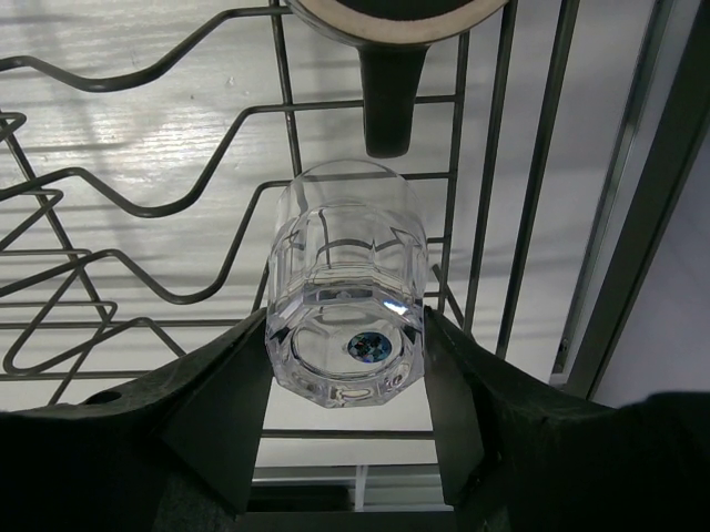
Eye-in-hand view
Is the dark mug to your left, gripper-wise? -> no
